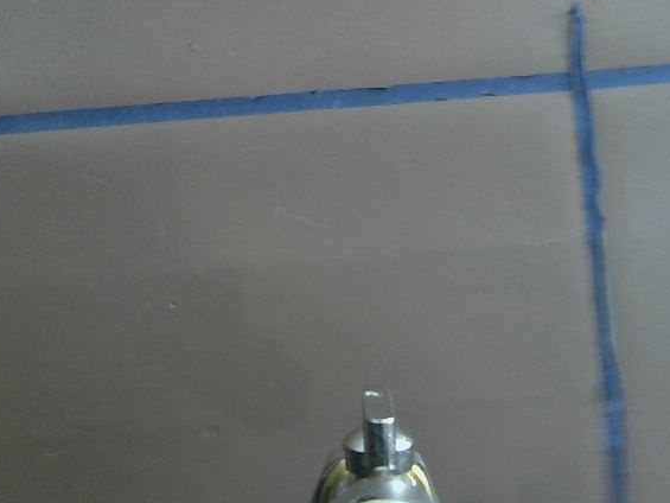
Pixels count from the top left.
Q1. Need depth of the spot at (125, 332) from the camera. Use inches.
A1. Approx. 11.1 in

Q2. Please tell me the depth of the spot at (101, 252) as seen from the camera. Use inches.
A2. Approx. 11.2 in

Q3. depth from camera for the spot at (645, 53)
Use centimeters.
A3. Approx. 29.3 cm

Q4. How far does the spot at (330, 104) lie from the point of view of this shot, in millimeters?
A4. Approx. 290 mm

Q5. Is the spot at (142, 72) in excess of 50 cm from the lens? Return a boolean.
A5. False

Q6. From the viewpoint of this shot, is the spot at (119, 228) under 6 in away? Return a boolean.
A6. False

